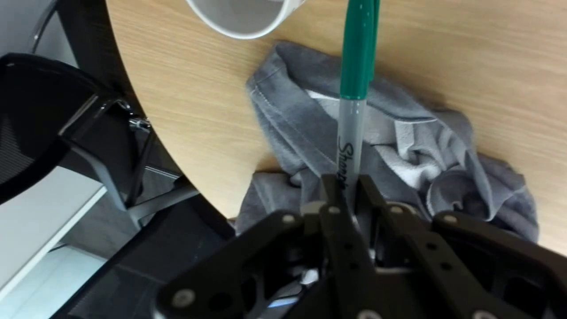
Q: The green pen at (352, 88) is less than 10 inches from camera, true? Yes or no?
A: yes
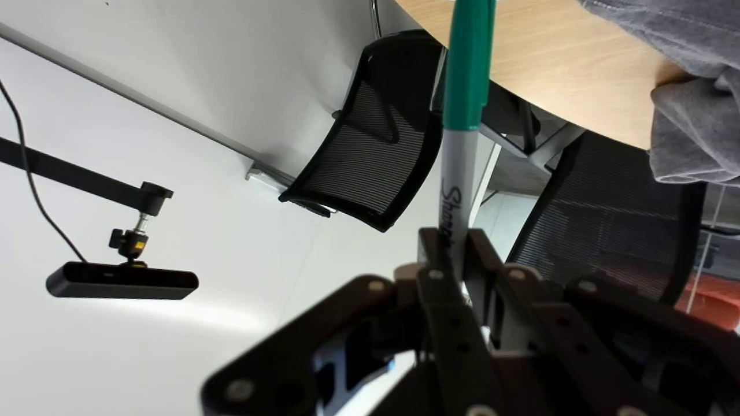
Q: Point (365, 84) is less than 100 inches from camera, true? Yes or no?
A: yes
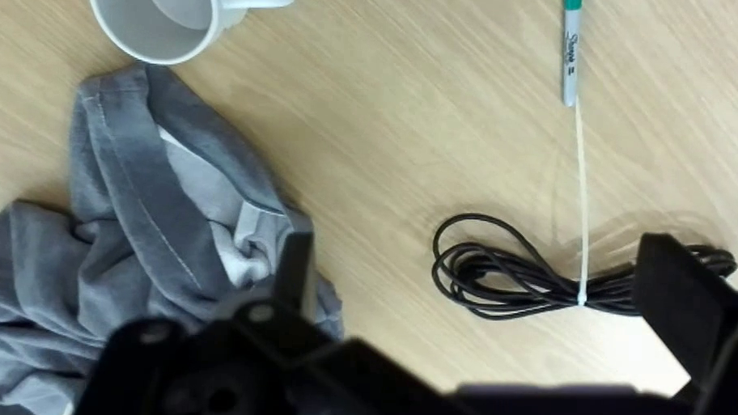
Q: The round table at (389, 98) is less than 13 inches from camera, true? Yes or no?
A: no
